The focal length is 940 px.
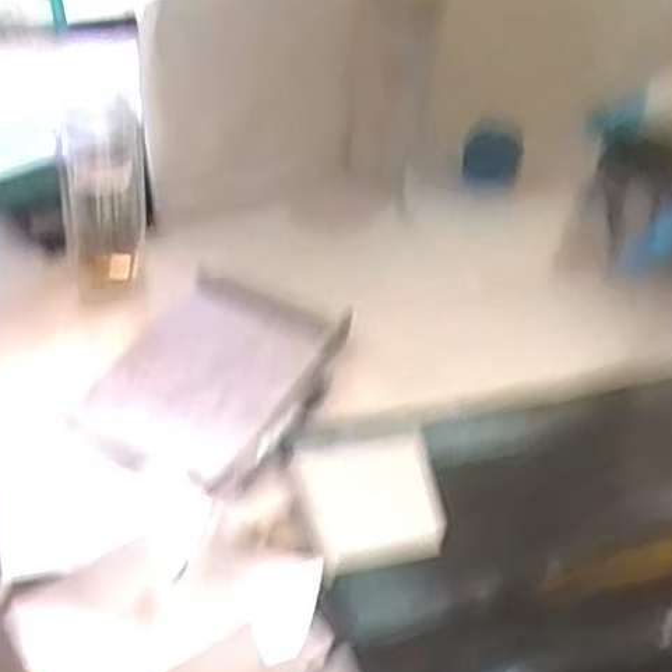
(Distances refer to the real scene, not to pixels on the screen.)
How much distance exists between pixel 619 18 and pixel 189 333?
2.087 ft

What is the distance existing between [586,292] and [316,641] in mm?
514

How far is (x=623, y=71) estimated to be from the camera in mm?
1122

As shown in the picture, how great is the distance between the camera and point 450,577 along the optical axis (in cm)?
61.8

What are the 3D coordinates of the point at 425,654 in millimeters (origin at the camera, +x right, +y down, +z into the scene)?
(52, 187, 549)

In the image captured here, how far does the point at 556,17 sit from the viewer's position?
101.8 cm

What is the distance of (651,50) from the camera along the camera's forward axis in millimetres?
1111

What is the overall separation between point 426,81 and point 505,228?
165 millimetres

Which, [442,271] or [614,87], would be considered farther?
[614,87]

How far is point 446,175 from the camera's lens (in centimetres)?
104.5

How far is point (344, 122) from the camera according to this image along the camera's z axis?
0.966m

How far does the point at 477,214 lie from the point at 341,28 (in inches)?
8.75

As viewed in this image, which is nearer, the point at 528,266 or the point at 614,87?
the point at 528,266

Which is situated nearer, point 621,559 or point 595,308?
point 621,559

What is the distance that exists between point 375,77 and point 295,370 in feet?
1.074

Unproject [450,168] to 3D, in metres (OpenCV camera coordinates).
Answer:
(0.128, -0.188, 1.045)

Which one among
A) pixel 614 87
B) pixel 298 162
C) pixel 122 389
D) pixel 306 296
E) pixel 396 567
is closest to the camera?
pixel 396 567

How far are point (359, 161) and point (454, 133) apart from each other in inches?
4.44

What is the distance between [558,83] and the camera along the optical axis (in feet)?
3.553

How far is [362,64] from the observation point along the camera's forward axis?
2.970ft

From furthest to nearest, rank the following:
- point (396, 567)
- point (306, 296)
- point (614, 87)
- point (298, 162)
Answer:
point (614, 87)
point (298, 162)
point (306, 296)
point (396, 567)

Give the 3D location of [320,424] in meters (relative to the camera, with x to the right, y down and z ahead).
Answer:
(-0.012, 0.069, 0.730)

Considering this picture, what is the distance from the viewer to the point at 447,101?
0.970 metres
